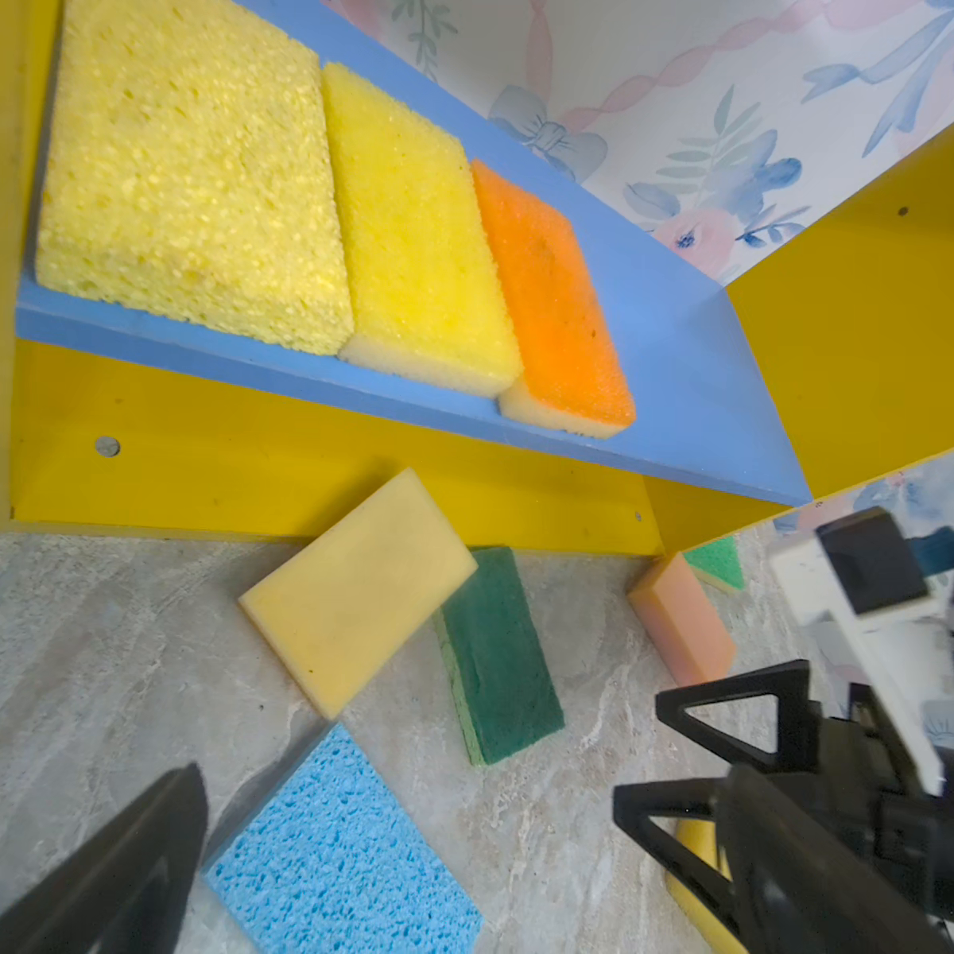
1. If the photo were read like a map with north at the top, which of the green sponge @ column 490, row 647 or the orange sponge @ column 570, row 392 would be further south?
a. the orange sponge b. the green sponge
b
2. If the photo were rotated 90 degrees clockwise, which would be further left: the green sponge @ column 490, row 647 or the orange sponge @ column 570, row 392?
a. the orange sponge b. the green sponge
b
